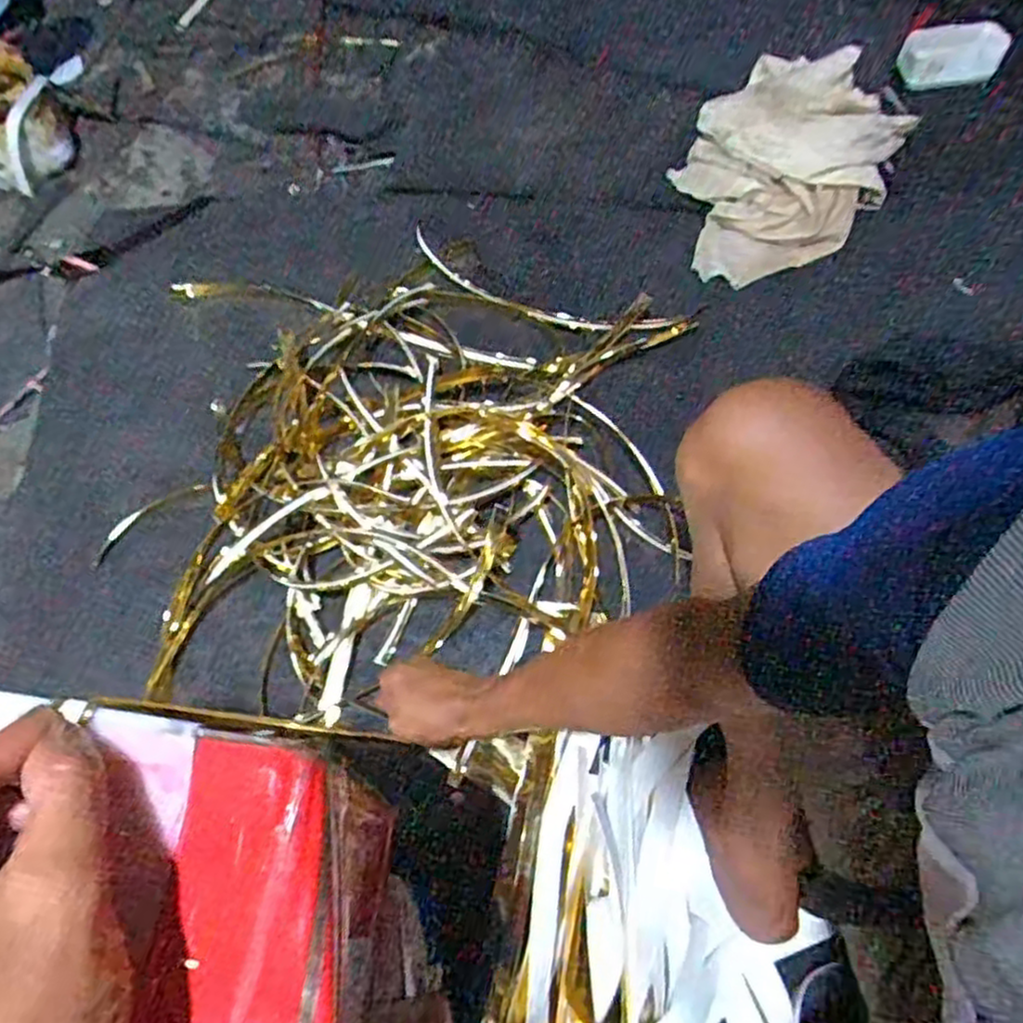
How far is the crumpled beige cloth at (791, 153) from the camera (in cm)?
90.7
